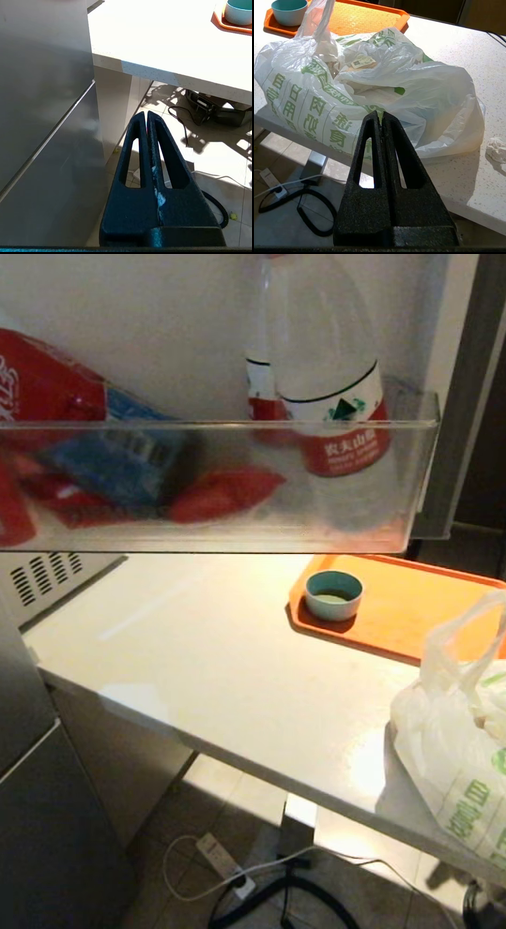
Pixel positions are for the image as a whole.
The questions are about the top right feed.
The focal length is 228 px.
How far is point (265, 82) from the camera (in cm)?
36.9
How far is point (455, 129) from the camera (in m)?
0.306
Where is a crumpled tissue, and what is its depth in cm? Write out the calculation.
Pixel: (499, 149)
Edge pixels: (493, 159), (504, 142)
Apparent span = √((504 − 493)² + (159 − 142)²) = 20 px
Real span ≈ 3.4 cm
Depth = focal length × real span ÷ apparent span = 228 × 3.4 ÷ 20 = 38.8 cm
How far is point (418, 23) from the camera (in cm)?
71.6
